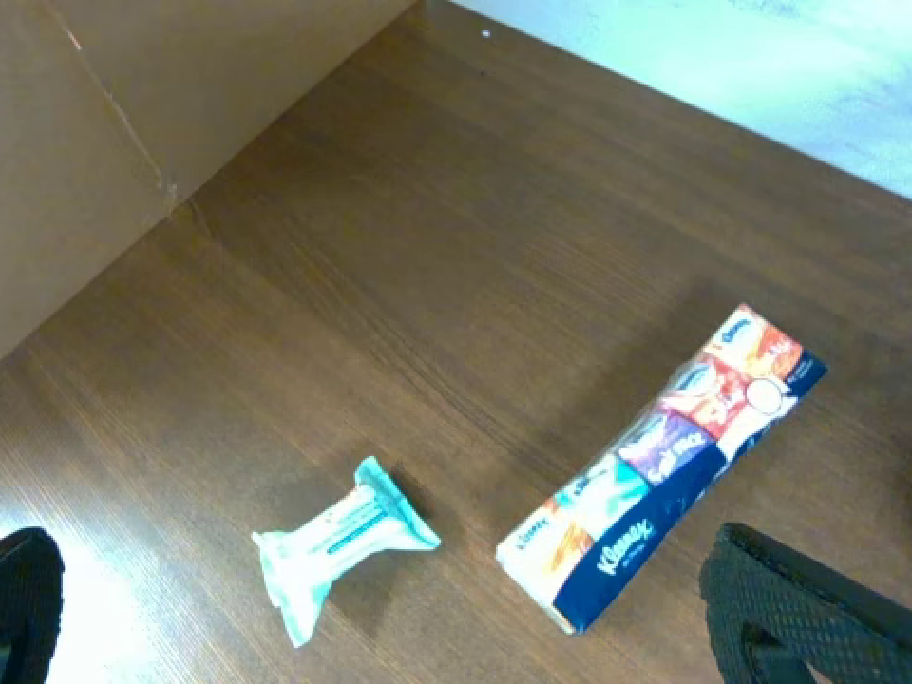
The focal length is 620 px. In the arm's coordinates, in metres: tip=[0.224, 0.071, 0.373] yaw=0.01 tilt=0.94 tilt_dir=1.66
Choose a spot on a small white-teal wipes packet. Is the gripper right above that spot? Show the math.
Small white-teal wipes packet: at (339, 548)
Going straight down, the gripper lands at: (459, 640)
Offset right in the image ≈ -0.080 m
Offset up in the image ≈ 0.057 m
Image right, in the arm's axes = (cos(yaw), sin(yaw)) = (cos(0.01), sin(0.01)) = (1.000, 0.010)
Image up, in the arm's axes = (-sin(yaw), cos(yaw)) = (-0.010, 1.000)
Move = offset right × image right + offset up × image up = -0.080 × (1.000, 0.010) + 0.057 × (-0.010, 1.000) = (-0.081, 0.056) m
Goal = tip + move = (0.224, 0.071) + (-0.081, 0.056) = (0.143, 0.127) m
Distance to move = √((-0.081)² + 0.056²) = 0.098 m
Lined up (within 0.02 m)? 0.098 ≥ 0.02, so no
